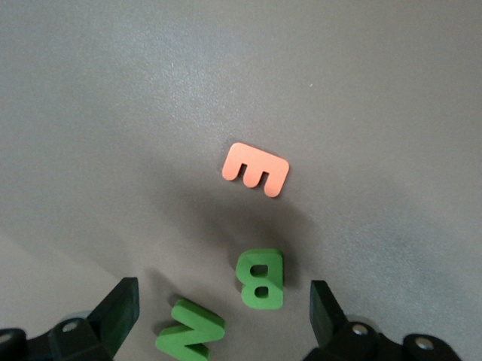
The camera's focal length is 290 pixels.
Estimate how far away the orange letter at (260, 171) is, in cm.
15.2
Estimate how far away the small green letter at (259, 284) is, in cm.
15.7
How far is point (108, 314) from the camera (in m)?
0.12
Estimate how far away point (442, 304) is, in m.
0.16
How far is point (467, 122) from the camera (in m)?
0.15
